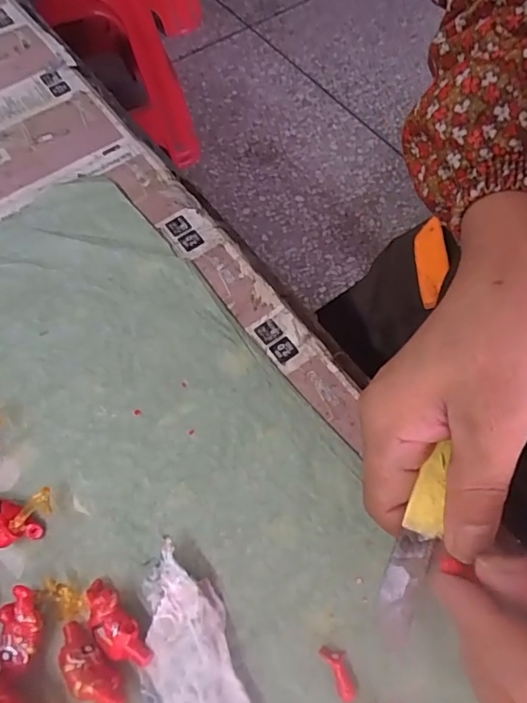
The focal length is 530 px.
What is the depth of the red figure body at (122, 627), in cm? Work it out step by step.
Edges: (95, 579), (139, 666)
Physical size ≈ 4.2 cm
Apparent size = √((139 - 95)² + (666 - 579)²) = 97 px
Depth = focal length × physical size / apparent size = 530 × 4.2 / 97 = 22.9 cm
